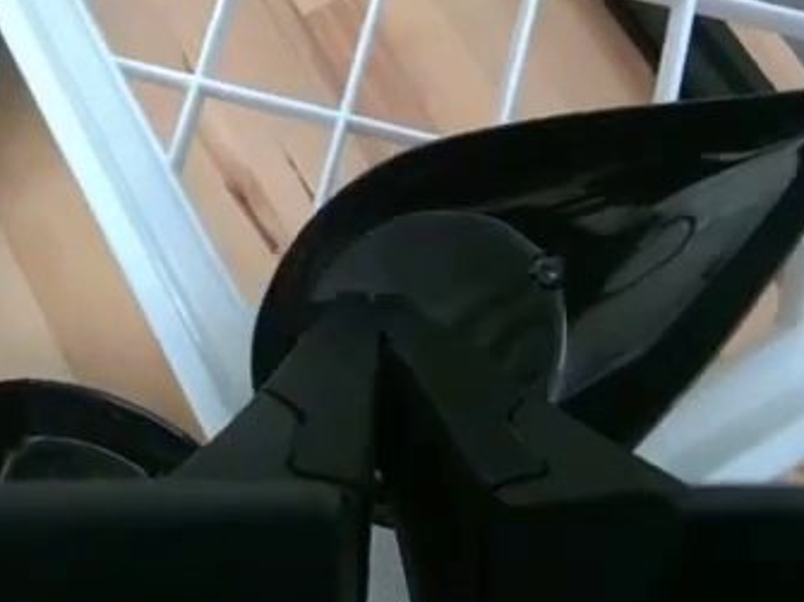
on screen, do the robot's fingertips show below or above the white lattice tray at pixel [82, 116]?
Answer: below
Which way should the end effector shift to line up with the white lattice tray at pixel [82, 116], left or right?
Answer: left
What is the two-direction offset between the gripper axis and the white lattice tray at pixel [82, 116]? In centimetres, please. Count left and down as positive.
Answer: 4.3, -2.4
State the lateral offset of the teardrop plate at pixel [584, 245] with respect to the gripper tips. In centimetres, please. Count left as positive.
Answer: -2.8
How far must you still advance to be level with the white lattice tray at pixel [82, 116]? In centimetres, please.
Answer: 2.1
